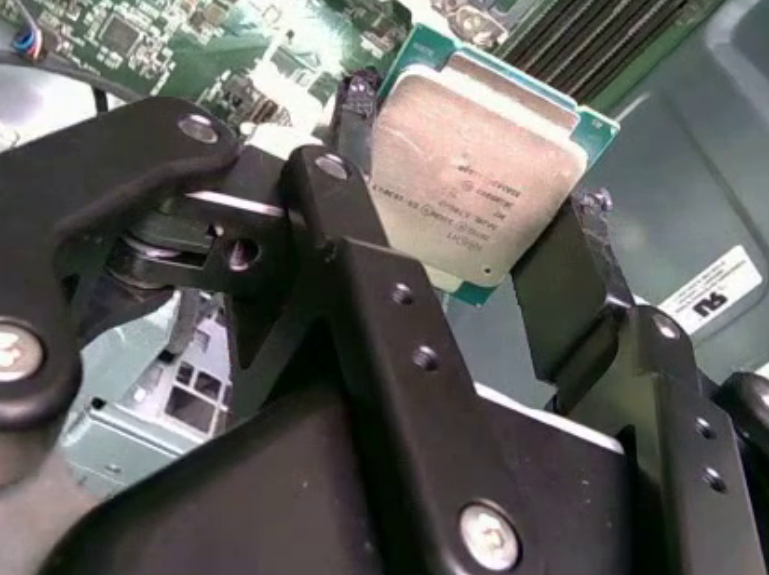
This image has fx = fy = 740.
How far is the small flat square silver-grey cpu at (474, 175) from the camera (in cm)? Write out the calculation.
Real span ≈ 4.3 cm
Edges: (374, 119), (551, 218)
Span in pixels = √((551 - 374)² + (218 - 119)²) = 203 px
Distance from the camera = focal length · real span / span in pixels = 740 · 4.3 / 203 = 15.7 cm
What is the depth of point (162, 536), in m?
0.06
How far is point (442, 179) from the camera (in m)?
0.15
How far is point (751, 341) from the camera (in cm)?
17.7
